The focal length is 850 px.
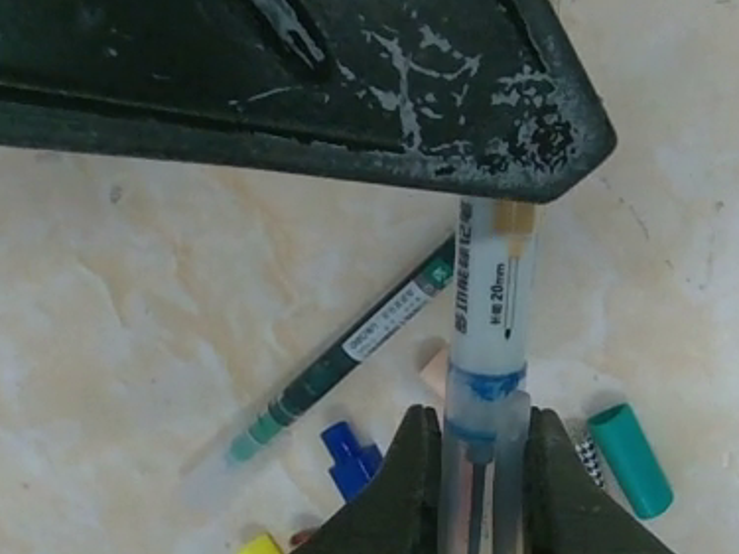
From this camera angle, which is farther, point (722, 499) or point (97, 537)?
point (97, 537)

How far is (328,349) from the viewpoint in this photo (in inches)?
9.92

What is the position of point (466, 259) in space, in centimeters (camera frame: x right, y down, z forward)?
(1.3, -0.2, 11.4)

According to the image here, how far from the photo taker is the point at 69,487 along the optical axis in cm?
30.8

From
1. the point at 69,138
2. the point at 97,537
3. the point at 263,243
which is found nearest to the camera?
the point at 69,138

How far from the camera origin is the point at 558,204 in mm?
222

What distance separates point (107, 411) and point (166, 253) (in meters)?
0.061

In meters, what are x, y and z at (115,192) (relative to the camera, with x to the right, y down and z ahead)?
(-0.076, -0.025, 0.275)

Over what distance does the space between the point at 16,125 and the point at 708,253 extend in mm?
175

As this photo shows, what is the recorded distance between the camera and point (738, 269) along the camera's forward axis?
20.7cm

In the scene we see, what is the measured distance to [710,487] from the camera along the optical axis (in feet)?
0.722

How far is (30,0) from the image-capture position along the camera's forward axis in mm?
77

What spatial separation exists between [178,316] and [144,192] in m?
0.039

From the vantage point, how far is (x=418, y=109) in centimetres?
9.1

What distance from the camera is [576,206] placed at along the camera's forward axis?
0.722ft

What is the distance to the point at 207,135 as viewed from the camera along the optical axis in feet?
0.277

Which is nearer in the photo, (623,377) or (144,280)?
(623,377)

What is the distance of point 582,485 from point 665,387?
12.7cm

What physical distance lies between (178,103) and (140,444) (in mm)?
228

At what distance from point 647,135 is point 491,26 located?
0.436 feet

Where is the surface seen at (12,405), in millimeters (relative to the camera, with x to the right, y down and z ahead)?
(-121, 45, 310)

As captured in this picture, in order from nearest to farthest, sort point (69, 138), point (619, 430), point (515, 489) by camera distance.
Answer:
point (69, 138) → point (515, 489) → point (619, 430)

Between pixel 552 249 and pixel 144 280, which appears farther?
pixel 144 280
